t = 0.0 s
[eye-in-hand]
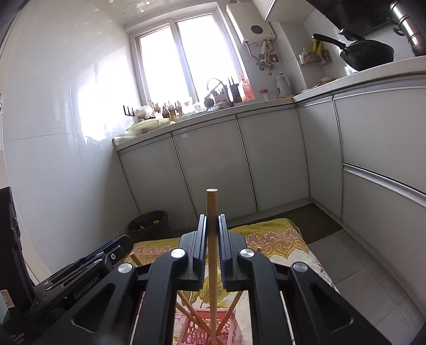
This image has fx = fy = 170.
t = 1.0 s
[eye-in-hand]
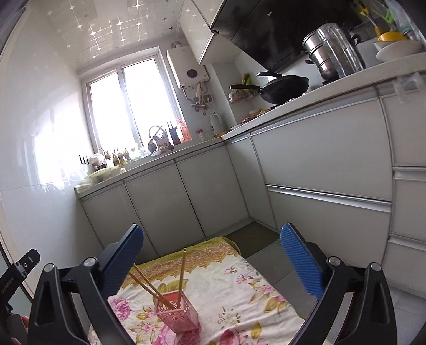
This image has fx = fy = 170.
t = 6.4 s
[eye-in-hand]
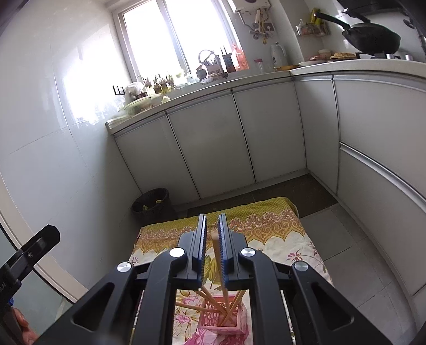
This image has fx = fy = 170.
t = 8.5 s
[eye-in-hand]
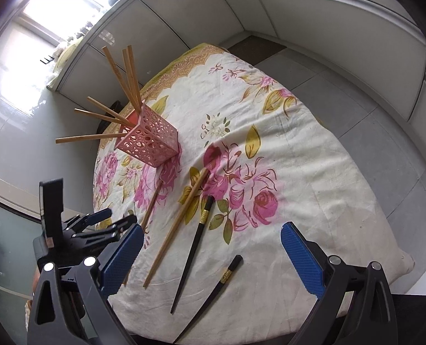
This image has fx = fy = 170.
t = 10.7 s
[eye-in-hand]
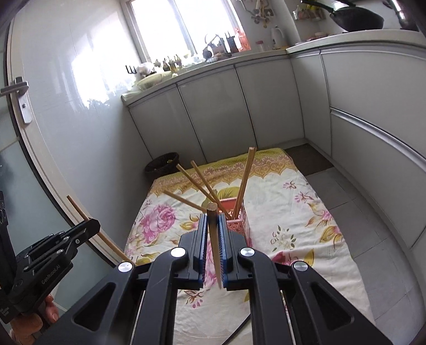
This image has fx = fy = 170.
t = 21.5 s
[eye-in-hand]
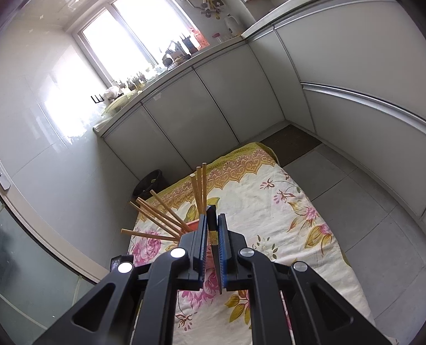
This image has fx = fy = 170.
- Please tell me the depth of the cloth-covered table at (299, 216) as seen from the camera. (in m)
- 0.335 metres.
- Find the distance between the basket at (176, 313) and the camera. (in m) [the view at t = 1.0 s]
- 0.279 metres.
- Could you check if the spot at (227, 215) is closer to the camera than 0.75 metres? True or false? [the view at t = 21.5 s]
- True.
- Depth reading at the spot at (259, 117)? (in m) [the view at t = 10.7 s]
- 1.142 metres.
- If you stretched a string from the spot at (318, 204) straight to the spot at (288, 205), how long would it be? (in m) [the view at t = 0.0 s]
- 0.225 metres.
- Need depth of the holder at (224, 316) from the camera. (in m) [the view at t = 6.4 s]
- 0.251 metres.
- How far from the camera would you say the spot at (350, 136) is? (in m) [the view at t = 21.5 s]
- 0.539 metres.
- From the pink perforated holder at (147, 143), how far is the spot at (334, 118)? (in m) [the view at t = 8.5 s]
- 0.592 metres.
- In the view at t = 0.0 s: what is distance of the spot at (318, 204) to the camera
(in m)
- 1.023 metres.
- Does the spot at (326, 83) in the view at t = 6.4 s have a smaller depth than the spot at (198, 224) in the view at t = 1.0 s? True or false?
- True.
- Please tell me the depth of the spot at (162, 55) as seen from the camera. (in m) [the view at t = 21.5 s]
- 1.352 metres.
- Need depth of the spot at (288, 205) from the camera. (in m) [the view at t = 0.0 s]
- 1.119 metres.
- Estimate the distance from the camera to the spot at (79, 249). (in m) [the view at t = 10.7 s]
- 0.382 metres.
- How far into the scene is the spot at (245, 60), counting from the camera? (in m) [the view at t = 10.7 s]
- 0.941 metres.
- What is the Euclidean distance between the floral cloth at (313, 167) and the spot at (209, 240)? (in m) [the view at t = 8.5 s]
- 0.160 metres.
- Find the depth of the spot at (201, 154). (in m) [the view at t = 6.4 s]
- 1.065 metres.
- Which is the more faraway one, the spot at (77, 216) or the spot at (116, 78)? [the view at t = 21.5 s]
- The spot at (116, 78).
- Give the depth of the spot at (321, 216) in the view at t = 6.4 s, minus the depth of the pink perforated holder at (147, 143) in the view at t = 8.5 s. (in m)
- 0.525 metres.
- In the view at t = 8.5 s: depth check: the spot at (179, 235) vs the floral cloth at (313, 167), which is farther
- The spot at (179, 235).
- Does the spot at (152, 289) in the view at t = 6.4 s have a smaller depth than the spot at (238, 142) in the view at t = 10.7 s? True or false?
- True.
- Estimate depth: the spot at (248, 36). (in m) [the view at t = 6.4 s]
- 1.155 metres.
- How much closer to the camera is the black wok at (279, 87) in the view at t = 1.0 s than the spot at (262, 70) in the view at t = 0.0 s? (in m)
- 0.583 metres.
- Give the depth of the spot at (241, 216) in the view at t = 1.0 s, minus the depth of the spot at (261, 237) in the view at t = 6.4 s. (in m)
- 0.888 metres.
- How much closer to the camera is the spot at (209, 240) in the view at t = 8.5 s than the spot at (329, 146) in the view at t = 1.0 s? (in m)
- 0.265 metres.
